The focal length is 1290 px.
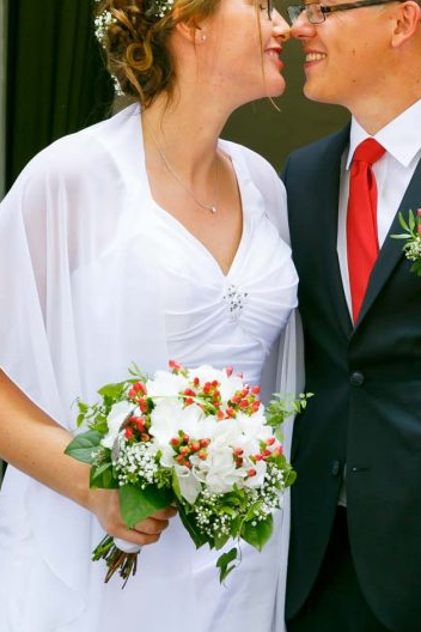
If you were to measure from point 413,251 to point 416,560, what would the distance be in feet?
1.96

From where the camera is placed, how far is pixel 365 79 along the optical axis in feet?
8.79

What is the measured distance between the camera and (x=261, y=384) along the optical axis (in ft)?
8.74

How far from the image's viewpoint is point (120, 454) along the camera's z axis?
6.80 feet

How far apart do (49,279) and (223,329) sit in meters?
0.34

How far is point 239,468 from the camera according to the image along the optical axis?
79.6 inches

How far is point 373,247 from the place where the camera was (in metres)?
2.58

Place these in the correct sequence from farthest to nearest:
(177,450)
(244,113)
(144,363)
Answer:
(244,113) > (144,363) > (177,450)

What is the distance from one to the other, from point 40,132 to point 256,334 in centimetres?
208

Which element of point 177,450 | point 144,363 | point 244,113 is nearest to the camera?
point 177,450

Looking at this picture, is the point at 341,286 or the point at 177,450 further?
the point at 341,286

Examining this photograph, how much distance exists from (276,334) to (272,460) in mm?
537

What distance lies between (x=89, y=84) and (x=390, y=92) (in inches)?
75.9

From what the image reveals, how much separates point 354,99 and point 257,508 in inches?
39.4

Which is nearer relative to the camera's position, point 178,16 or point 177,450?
point 177,450

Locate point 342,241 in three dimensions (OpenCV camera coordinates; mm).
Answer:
(274, -155, 2674)

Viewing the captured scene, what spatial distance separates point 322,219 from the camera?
2691 mm

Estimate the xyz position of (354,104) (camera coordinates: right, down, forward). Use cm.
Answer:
(30, -44, 270)

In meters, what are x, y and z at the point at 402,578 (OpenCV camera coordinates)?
(0.37, 0.51, 2.50)

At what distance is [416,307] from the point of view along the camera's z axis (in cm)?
249

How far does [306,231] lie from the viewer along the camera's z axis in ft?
8.91

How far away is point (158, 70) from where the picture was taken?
2.61 m
